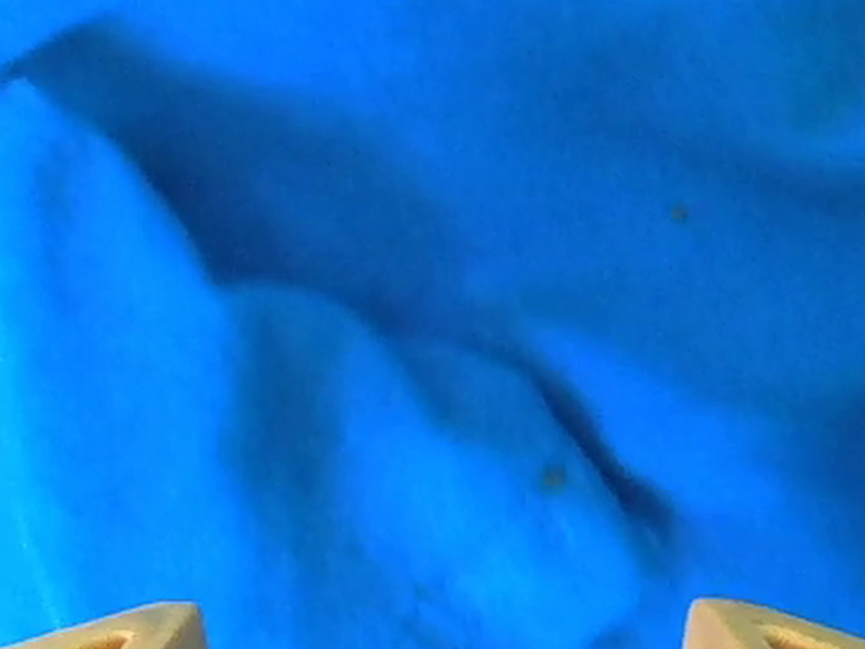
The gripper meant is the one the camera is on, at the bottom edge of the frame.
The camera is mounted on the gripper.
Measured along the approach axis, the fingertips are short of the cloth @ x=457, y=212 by 0.045 m.
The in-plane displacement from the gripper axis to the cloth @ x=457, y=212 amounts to 0.001 m right and 0.029 m up.
